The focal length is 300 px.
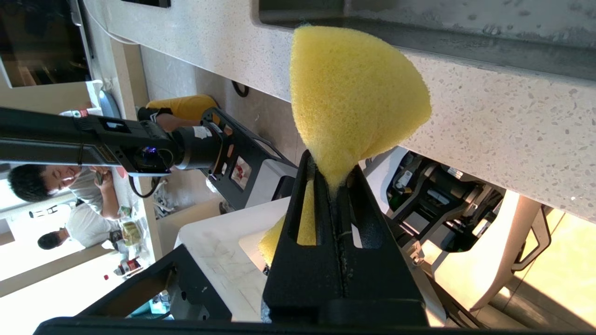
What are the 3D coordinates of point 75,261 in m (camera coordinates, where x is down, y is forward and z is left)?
(1.105, 3.521, 2.660)

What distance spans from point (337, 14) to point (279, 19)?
0.430 ft

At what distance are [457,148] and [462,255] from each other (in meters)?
0.859

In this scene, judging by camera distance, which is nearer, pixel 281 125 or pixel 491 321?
pixel 491 321

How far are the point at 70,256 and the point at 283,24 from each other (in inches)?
169.02

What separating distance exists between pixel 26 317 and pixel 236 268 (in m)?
4.263

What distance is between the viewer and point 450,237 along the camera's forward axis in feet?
3.593

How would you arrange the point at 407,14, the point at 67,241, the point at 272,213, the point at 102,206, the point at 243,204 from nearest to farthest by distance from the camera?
the point at 272,213 < the point at 407,14 < the point at 243,204 < the point at 102,206 < the point at 67,241

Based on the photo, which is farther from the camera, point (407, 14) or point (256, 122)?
point (256, 122)

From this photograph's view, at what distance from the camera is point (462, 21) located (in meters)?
0.432

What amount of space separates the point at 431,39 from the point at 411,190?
78.2 cm

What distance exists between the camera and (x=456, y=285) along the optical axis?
3.414ft

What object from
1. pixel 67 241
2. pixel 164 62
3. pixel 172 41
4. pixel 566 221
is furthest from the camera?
pixel 67 241

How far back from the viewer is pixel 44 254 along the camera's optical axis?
11.400ft

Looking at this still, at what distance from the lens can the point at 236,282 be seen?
282 millimetres

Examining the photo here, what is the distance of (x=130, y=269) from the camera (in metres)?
1.687

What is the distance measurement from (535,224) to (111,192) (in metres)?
2.045

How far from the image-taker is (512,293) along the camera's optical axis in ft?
3.757

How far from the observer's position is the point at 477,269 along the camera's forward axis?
0.970 meters

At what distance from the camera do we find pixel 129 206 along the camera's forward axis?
5.368ft

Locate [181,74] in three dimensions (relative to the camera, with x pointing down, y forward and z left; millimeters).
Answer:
(-864, 2767, 1090)

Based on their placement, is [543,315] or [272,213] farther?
[543,315]

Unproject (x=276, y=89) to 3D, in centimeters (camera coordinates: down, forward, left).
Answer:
(-12.5, 47.4, 3.6)
